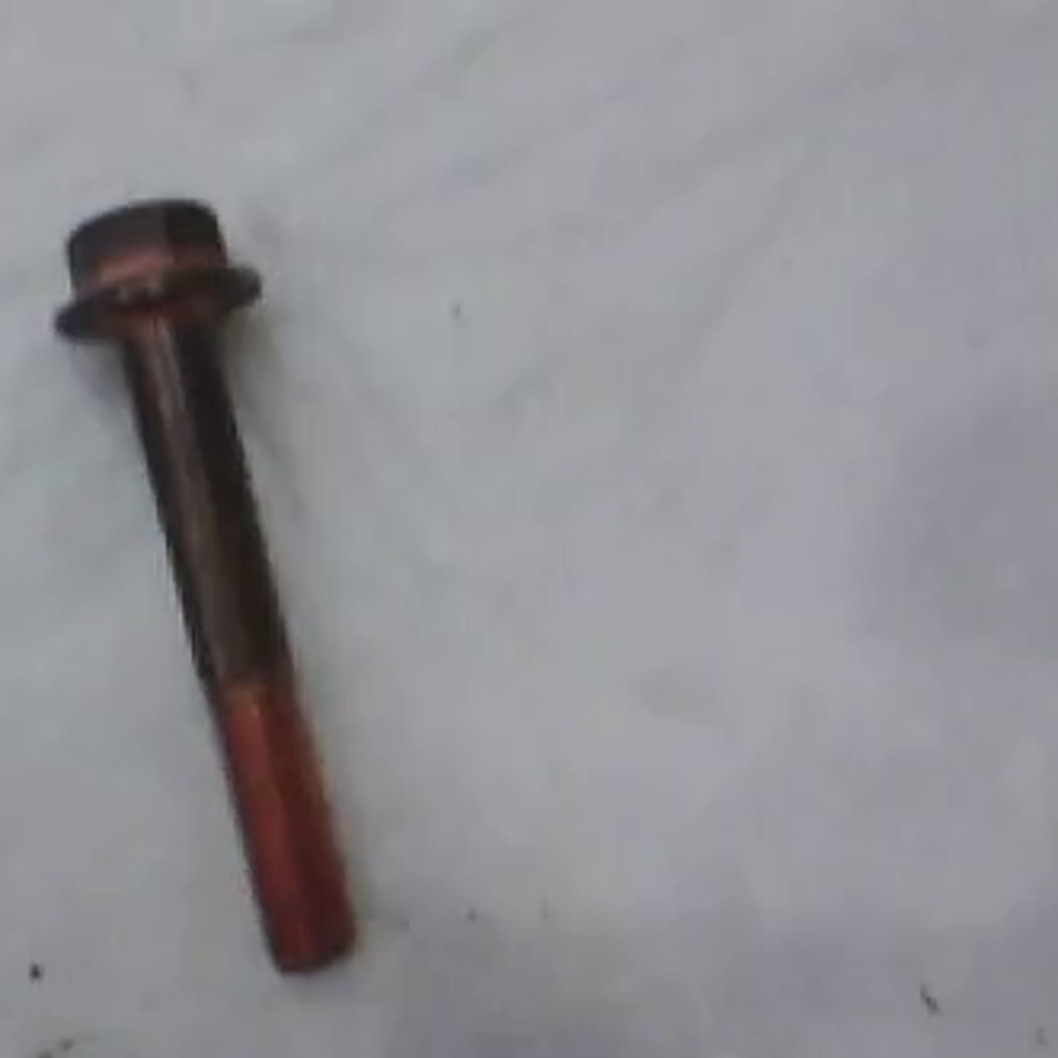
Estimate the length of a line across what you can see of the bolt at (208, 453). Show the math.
Real span ~ 6.6 cm
Edge pixels: (125, 209), (338, 832)
Span in pixels = sqrt((338 - 125)**2 + (832 - 209)**2) = 658 px
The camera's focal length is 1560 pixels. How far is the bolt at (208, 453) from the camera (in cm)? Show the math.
Distance from the camera = focal length * real span / span in pixels = 1560 * 6.6 / 658 = 15.6 cm
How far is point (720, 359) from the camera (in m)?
0.16
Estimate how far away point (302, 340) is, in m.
0.17
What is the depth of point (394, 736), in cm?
16.7
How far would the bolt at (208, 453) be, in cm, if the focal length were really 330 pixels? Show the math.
Distance from the camera = focal length * real span / span in pixels = 330 * 6.6 / 658 = 3.3 cm
